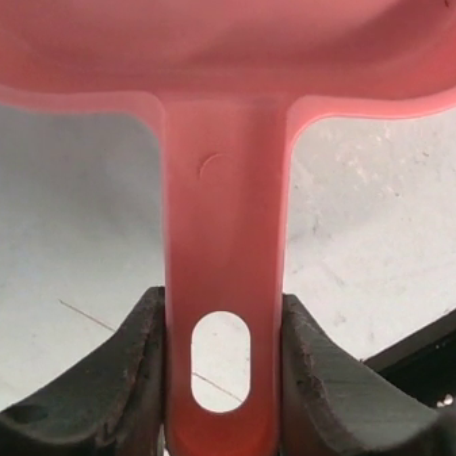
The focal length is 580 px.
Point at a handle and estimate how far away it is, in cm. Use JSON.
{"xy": [228, 140], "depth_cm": 11.5}
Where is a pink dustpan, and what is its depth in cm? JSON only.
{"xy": [236, 25], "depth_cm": 13.9}
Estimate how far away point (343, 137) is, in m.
0.16
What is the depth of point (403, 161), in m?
0.16
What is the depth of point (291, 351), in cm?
10.7
